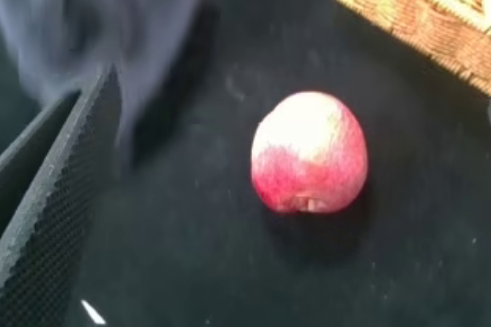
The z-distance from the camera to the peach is 0.275 metres.
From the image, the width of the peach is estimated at 0.066 metres.
